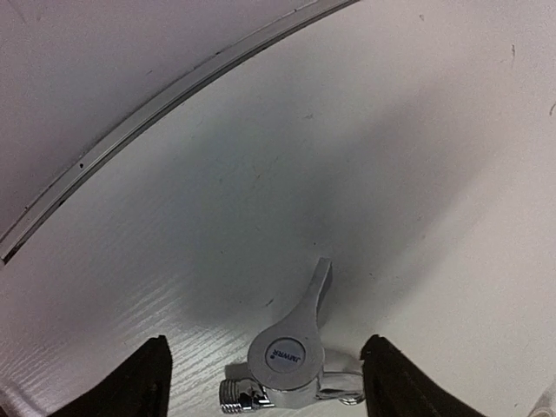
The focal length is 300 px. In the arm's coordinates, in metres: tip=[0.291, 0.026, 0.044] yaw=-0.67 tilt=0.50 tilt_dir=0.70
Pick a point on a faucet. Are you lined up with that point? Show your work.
Faucet: at (294, 358)
Spot straight below the gripper: (270, 347)
Gap right in the picture ≈ 0.008 m
Gap up in the picture ≈ -0.004 m
Picture right, in the arm's axes = (cos(yaw), sin(yaw)) = (cos(-0.67), sin(-0.67)) = (0.784, -0.621)
Picture up, in the arm's axes = (-sin(yaw), cos(yaw)) = (0.621, 0.784)
Move = gap right × picture right + gap up × picture up = 0.008 × (0.784, -0.621) + (-0.004) × (0.621, 0.784) = (0.004, -0.008) m
Goal = tip + move = (0.291, 0.026) + (0.004, -0.008) = (0.295, 0.018) m
Length of the move = √(0.004² + (-0.008)²) = 0.009 m
Lined up (within 0.02 m)? 0.009 < 0.02, so yes
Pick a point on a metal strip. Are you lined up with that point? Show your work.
Metal strip: at (156, 109)
Spot straight below the gripper: (270, 347)
Gap right in the picture ≈ -0.058 m
Gap up in the picture ≈ 0.109 m
Picture right, in the arm's axes = (cos(yaw), sin(yaw)) = (cos(-0.67), sin(-0.67)) = (0.784, -0.621)
Picture up, in the arm's axes = (-sin(yaw), cos(yaw)) = (0.621, 0.784)
Move = gap right × picture right + gap up × picture up = -0.058 × (0.784, -0.621) + 0.109 × (0.621, 0.784) = (0.022, 0.121) m
Goal = tip + move = (0.291, 0.026) + (0.022, 0.121) = (0.313, 0.147) m
Length of the move = √(0.022² + 0.121²) = 0.123 m
Lined up (within 0.02 m)? 0.123 ≥ 0.02, so no
